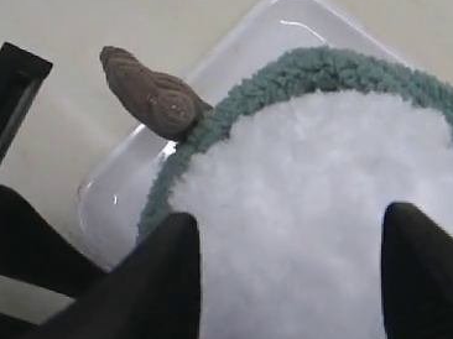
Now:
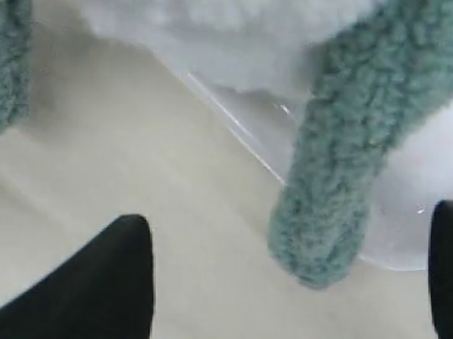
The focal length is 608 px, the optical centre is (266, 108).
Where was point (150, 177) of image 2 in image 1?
out of view
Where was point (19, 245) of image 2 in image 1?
out of view
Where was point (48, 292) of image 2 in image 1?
on the gripper
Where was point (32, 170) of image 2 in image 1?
out of view
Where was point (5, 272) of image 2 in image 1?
out of view
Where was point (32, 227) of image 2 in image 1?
out of view
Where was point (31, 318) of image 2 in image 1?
on the gripper
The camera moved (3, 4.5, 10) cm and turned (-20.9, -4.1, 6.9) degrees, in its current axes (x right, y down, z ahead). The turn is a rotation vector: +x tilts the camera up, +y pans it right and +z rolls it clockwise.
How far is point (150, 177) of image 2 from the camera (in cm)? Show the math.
Match in image 1: out of view, so can't triangulate
Depth ≈ 25.2 cm
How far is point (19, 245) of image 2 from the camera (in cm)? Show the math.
Match in image 1: out of view, so can't triangulate
Depth ≈ 26.1 cm
